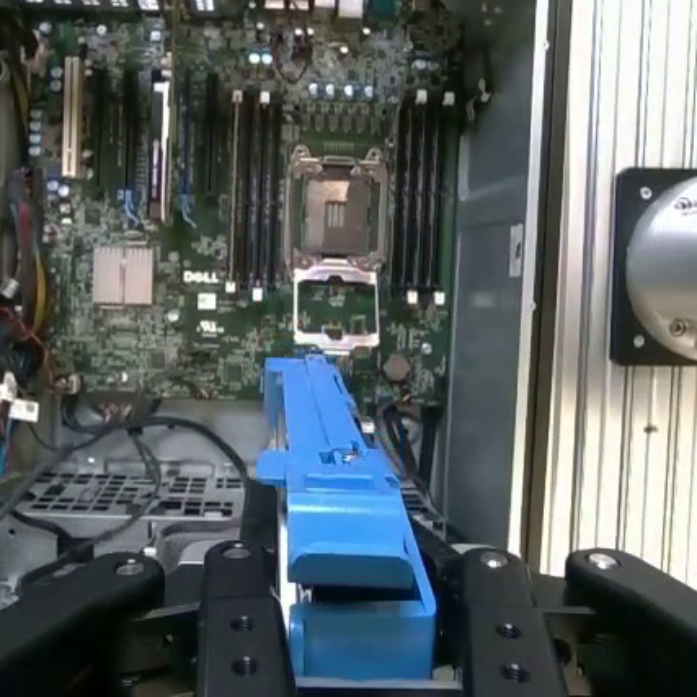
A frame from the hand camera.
Left or right: which way does the blue bracket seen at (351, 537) travel to reach the motherboard seen at (245, 173) in this shot? Return JSON.
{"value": "left"}
When the motherboard seen at (245, 173) is the comparison point, does the blue bracket sit farther from the camera or closer to it? Return JSON.
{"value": "closer"}
The motherboard seen at (245, 173) won't move. To reach it, does the blue bracket go up or down in the image? Return JSON.
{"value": "up"}
Considering only width, is the motherboard seen at (245, 173) too wide to pass between fingers opened to 60 centimeters? Return JSON.
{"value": false}
